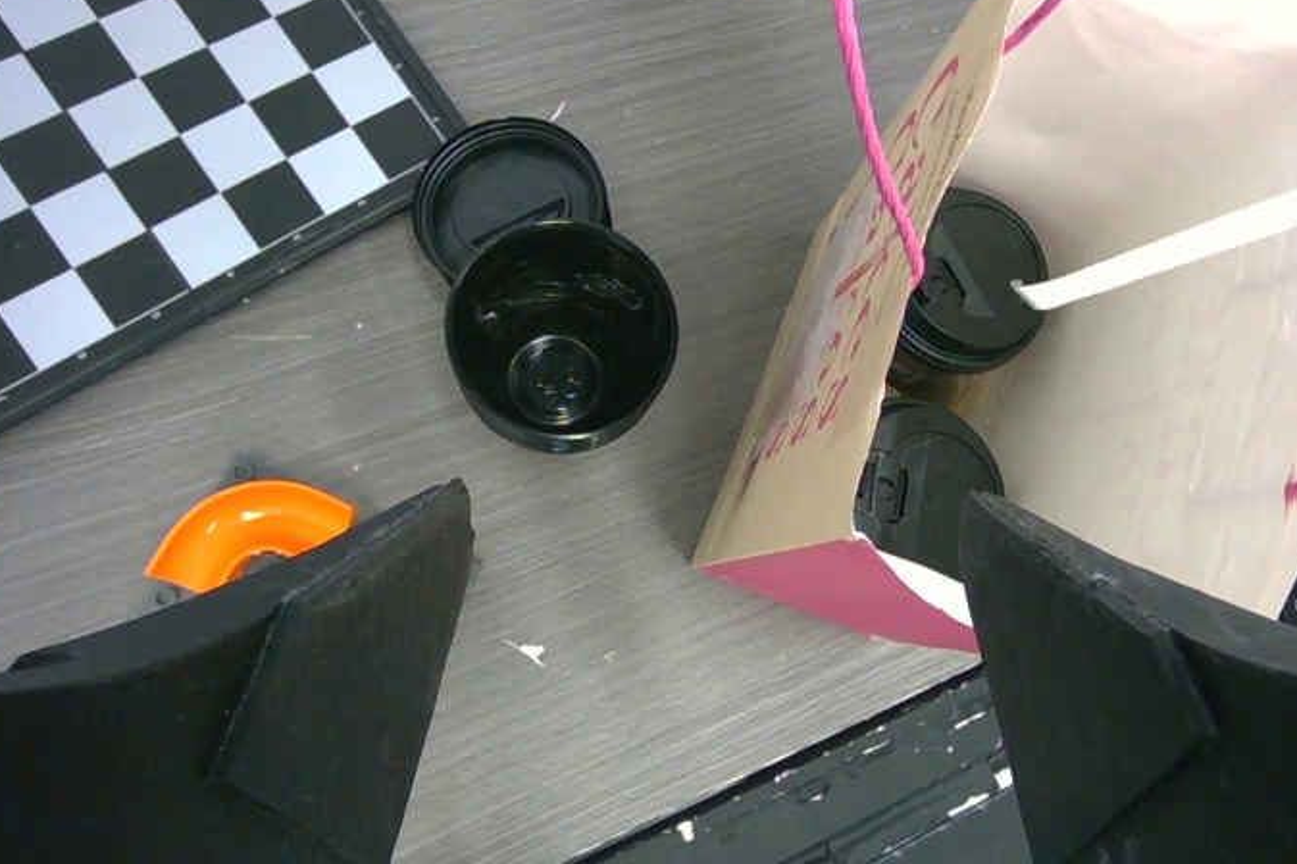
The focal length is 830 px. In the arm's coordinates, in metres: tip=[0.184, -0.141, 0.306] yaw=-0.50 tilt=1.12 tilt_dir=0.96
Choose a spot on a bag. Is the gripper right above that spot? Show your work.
Bag: pixel (1184, 102)
Spot straight below the gripper: (596, 570)
Error right in the image ≈ 0.190 m
Error up in the image ≈ 0.160 m
Image right, in the arm's axes = (cos(yaw), sin(yaw)) = (cos(-0.50), sin(-0.50)) = (0.878, -0.479)
Image up, in the arm's axes = (-sin(yaw), cos(yaw)) = (0.479, 0.878)
Move = error right × image right + error up × image up = 0.190 × (0.878, -0.479) + 0.160 × (0.479, 0.878) = (0.243, 0.049) m
New position = tip + move = (0.184, -0.141) + (0.243, 0.049) = (0.427, -0.092) m
Distance to move = √(0.243² + 0.049²) = 0.248 m
Lined up (within 0.02 m)? 0.248 ≥ 0.02, so no
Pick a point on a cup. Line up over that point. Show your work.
Cup: pixel (560, 314)
Spot straight below the gripper: (596, 570)
Error right in the image ≈ -0.025 m
Error up in the image ≈ 0.117 m
Image right, in the arm's axes = (cos(yaw), sin(yaw)) = (cos(-0.50), sin(-0.50)) = (0.878, -0.479)
Image up, in the arm's axes = (-sin(yaw), cos(yaw)) = (0.479, 0.878)
Move = error right × image right + error up × image up = -0.025 × (0.878, -0.479) + 0.117 × (0.479, 0.878) = (0.034, 0.115) m
New position = tip + move = (0.184, -0.141) + (0.034, 0.115) = (0.218, -0.026) m
Distance to move = √(0.034² + 0.115²) = 0.120 m
Lined up already (within 0.02 m)? 0.120 ≥ 0.02, so no
